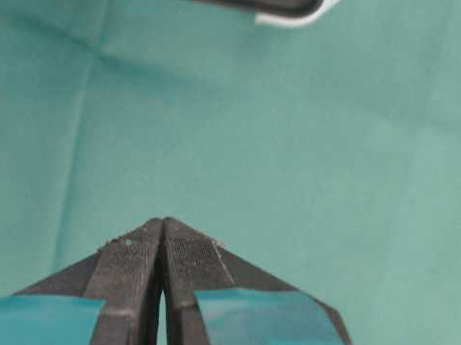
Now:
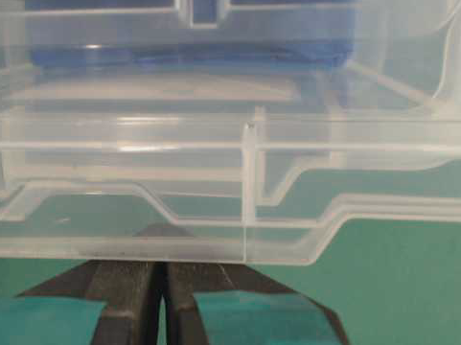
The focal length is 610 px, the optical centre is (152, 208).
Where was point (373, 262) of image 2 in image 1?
[290, 192]
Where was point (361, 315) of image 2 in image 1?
[268, 247]
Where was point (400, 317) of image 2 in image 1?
[305, 256]
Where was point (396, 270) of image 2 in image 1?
[310, 205]
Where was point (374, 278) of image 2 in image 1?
[287, 210]
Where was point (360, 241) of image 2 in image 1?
[281, 168]
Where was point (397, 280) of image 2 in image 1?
[309, 216]
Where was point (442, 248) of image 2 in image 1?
[358, 190]
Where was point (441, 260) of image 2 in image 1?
[355, 202]
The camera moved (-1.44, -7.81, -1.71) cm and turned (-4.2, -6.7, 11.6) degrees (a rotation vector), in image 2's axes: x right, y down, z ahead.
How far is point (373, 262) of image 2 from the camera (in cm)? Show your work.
In image 1: (290, 192)
Lens distortion: small
With the camera's turn undone = (290, 192) rotated by (4.2, 6.7, -11.6) degrees = (357, 110)
Parallax in y = 110 - 262 = -152 px
Pixels from centre = 110 - 208 = -98 px
Depth = (focal length * move down - pixels from centre * move ahead) / parallax = (610 * (-7.81) - (-98) * (-1.71)) / (-152) = (-4764.1 - 167.58) / (-152) = -4931.68 / (-152) = 32.4 cm
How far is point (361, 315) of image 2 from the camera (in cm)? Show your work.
In image 1: (268, 247)
Lens distortion: small
With the camera's turn undone = (268, 247) rotated by (4.2, 6.7, -11.6) degrees = (345, 171)
Parallax in y = 171 - 315 = -144 px
Pixels from centre = 171 - 208 = -37 px
Depth = (focal length * move down - pixels from centre * move ahead) / parallax = (610 * (-7.81) - (-37) * (-1.71)) / (-144) = (-4764.1 - 63.27) / (-144) = -4827.37 / (-144) = 33.5 cm
